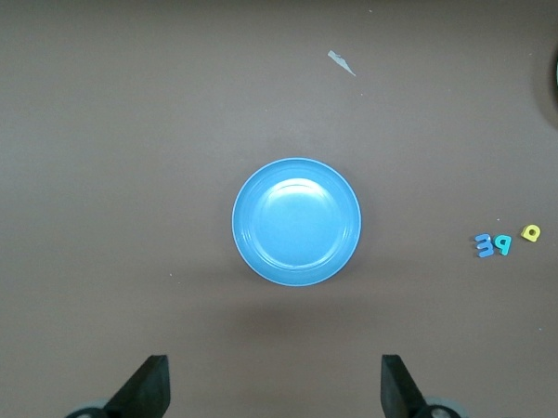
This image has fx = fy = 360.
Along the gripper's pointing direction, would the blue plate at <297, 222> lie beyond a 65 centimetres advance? No
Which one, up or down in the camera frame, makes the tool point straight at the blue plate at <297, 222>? Up
